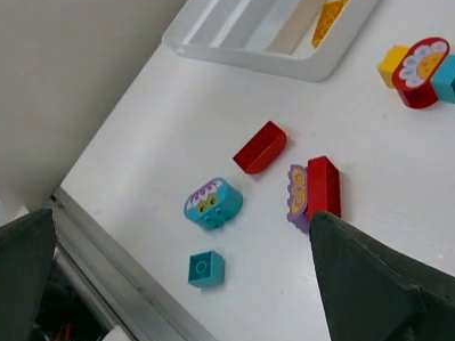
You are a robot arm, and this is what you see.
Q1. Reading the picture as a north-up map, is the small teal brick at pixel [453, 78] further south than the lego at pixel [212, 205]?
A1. No

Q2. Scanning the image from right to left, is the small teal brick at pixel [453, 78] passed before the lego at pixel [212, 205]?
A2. Yes

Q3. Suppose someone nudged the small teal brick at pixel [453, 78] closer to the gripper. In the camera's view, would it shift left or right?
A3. Left

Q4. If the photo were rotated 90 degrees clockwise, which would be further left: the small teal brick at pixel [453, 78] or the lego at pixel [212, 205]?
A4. The lego

